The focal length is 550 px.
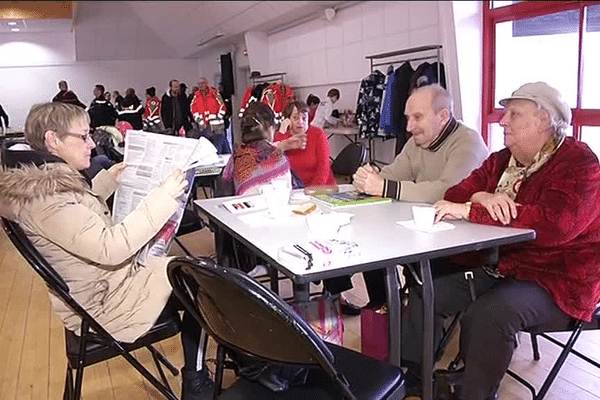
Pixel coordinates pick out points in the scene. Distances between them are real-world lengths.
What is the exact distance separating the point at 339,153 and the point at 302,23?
95.8 inches

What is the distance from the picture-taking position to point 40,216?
1.48 meters

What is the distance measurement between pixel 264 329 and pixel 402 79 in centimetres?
86

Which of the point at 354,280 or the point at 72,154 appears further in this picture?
the point at 354,280

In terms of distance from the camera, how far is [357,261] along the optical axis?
1365 mm

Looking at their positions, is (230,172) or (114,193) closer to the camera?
(114,193)

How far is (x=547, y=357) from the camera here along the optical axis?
229cm

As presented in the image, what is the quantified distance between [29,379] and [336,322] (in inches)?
51.6

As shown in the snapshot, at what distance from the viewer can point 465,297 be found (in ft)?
6.50

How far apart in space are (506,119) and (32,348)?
2.31 meters

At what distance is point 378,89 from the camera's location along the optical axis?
1.60 metres

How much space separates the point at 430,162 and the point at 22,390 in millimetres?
1890

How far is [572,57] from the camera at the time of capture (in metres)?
1.18

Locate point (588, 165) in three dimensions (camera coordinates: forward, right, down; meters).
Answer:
(1.64, 0.86, -0.10)

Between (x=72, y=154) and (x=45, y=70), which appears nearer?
(x=45, y=70)

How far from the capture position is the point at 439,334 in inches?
82.6

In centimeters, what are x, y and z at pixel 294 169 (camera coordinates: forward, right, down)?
(309, -3, -17)

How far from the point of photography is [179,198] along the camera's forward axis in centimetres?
165

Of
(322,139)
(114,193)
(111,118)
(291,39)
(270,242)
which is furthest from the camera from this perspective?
(322,139)

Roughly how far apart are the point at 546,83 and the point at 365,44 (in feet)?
3.71

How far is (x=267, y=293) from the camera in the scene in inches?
42.2

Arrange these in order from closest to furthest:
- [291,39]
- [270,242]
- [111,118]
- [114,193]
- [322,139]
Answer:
[291,39]
[111,118]
[270,242]
[114,193]
[322,139]

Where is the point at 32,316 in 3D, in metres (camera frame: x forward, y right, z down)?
(3.00, -1.46, 0.64)
